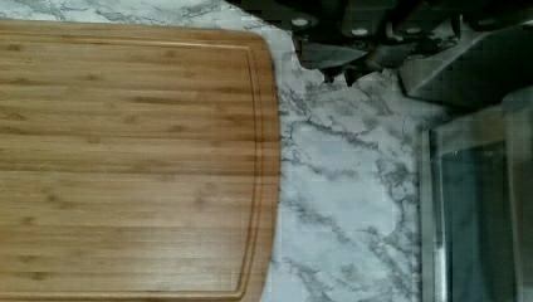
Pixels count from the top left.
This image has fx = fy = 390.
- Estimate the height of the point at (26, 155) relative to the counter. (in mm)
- 19 millimeters
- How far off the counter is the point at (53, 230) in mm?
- 19 millimeters
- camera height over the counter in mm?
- 418 millimeters
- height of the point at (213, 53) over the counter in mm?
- 19 millimeters
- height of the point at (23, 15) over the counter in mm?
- 0 millimeters
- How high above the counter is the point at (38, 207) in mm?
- 19 millimeters
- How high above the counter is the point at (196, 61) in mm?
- 19 millimeters
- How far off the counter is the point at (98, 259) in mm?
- 19 millimeters
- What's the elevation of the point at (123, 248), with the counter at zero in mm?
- 19 millimeters
